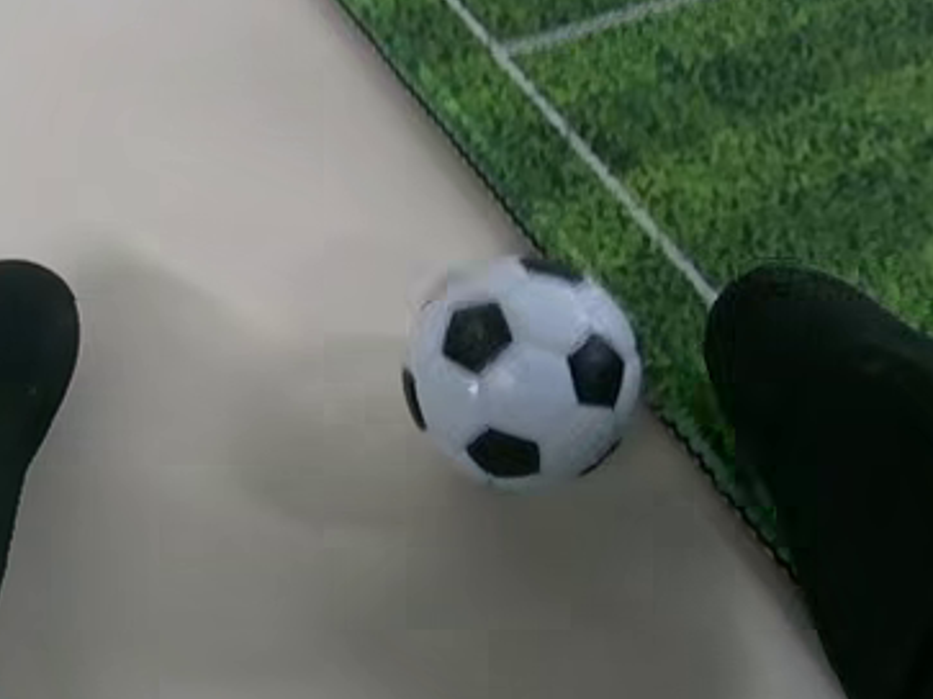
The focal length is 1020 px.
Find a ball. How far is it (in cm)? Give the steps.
Pixel: (520, 368)
Endpoints: (441, 288), (608, 455)
Size in pixels = sqrt((608 - 441)^2 + (455 - 288)^2) = 236 px
Actual size: about 2.2 cm
Depth = focal length * actual size / size in pixels = 1020 * 2.2 / 236 = 9.5 cm
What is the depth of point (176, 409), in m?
0.110
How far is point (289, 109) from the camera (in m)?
0.139
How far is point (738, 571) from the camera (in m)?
0.101
